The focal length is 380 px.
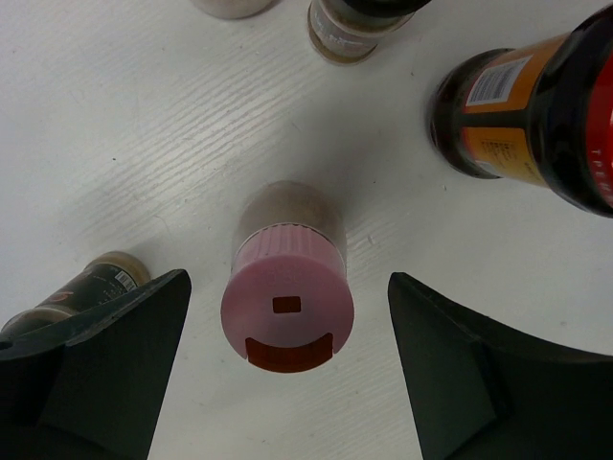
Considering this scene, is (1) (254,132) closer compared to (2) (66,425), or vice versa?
(2) (66,425)

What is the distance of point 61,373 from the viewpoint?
7.2 centimetres

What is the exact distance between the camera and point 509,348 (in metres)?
0.073

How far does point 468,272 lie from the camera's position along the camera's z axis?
24.1cm

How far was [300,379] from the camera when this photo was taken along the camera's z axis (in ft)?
0.852

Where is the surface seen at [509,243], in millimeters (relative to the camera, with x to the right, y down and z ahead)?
(131, 5, 236)

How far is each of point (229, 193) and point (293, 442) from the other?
7.44 inches

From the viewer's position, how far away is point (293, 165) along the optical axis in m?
0.218

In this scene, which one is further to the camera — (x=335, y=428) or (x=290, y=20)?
(x=335, y=428)

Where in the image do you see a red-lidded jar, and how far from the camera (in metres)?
[536,105], 0.115 metres

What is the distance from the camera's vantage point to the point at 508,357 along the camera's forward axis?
0.212ft

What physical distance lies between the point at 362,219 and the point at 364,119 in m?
0.059

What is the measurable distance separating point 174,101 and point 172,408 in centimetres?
20.6

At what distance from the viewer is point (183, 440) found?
27.1 centimetres

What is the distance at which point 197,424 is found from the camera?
0.268 m

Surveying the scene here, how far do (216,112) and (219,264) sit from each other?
0.090 m

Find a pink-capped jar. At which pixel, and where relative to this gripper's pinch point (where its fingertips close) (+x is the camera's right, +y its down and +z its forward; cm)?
[287,302], offset (0.1, 0.5, -2.4)

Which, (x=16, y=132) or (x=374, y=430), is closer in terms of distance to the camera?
(x=16, y=132)

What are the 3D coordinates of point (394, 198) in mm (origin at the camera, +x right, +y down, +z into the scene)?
(55, -22, 226)
